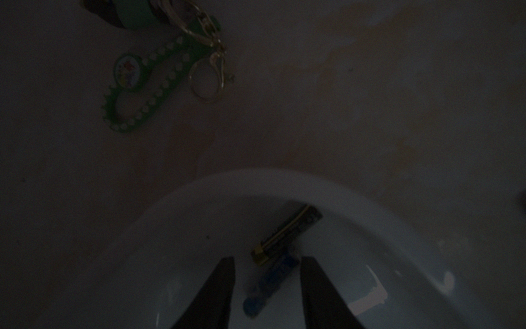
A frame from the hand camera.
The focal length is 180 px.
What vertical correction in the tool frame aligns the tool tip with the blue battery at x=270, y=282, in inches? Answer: 0.5 inches down.
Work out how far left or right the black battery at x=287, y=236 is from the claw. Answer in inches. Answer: 0.5 inches right.
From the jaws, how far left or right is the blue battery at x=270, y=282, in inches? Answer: 0.1 inches right.
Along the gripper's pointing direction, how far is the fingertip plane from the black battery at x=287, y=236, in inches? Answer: 0.4 inches.
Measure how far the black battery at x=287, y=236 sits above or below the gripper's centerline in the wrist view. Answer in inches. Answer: 0.4 inches up.
